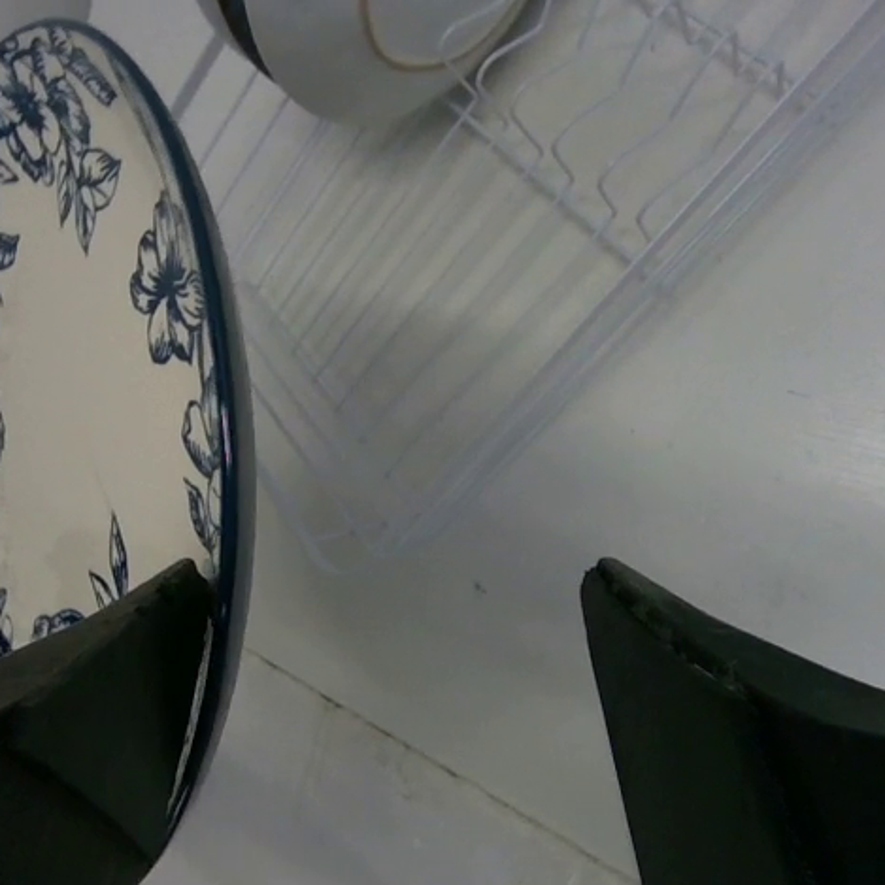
Along where the gripper points, the separation between its tips and the blue-patterned plate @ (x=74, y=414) is 47 millimeters.
The side of the gripper that the blue-patterned plate is on is the left.
